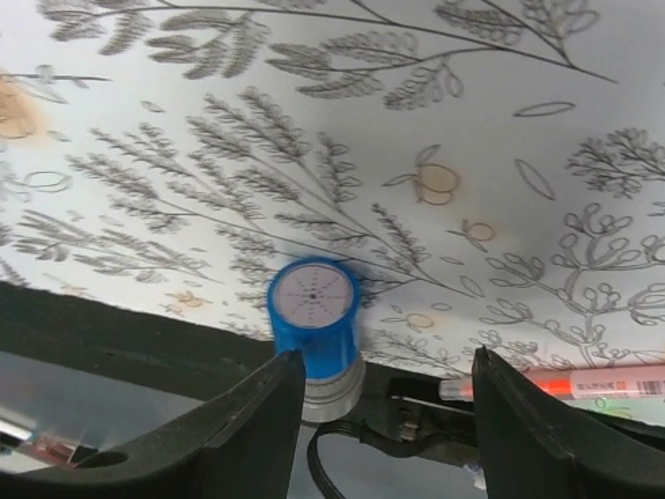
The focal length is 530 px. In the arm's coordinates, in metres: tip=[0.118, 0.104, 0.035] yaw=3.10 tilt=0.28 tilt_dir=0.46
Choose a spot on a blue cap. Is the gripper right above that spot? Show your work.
Blue cap: at (312, 299)
Where the gripper would land: (409, 284)
Offset right in the picture ≈ -0.025 m
Offset up in the picture ≈ 0.007 m, ignoring height (the point only appears below the landing spot because of the viewpoint)
Picture right, in the arm's axes = (cos(yaw), sin(yaw)) = (cos(3.10), sin(3.10)) = (-0.999, 0.042)
Picture up, in the arm's axes = (-sin(yaw), cos(yaw)) = (-0.042, -0.999)
Move = offset right × picture right + offset up × picture up = -0.025 × (-0.999, 0.042) + 0.007 × (-0.042, -0.999) = (0.025, -0.008) m
Target = tip + move = (0.118, 0.104) + (0.025, -0.008) = (0.143, 0.096) m
Distance to move = √(0.025² + (-0.008)²) = 0.026 m
Lined up (within 0.02 m)? 0.026 ≥ 0.02, so no
